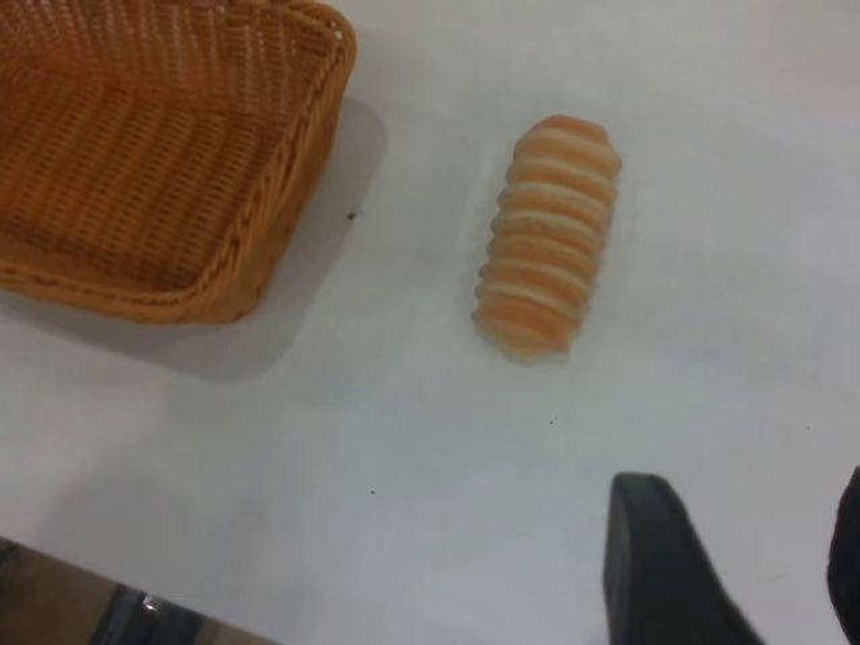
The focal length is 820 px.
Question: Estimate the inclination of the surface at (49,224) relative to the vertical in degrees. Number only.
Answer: 88

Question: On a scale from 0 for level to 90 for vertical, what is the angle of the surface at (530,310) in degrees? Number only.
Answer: 15

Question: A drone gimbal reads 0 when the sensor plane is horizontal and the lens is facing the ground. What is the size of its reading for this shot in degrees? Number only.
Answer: 24

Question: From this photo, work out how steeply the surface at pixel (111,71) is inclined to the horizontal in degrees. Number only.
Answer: 71

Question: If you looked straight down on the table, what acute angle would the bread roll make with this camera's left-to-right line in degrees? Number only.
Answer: 74

